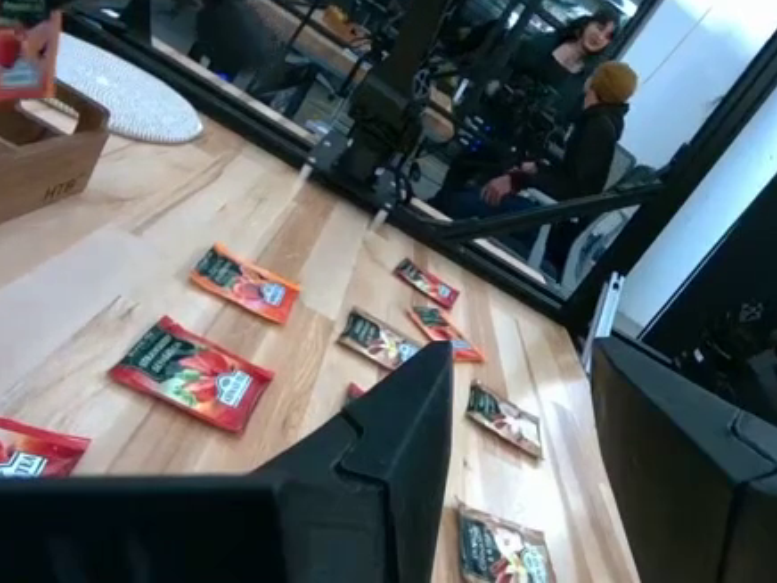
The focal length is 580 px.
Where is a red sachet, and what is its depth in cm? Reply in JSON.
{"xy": [175, 366], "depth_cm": 32.6}
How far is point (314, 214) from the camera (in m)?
0.630
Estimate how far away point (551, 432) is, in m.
0.536
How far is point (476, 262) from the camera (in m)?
0.792
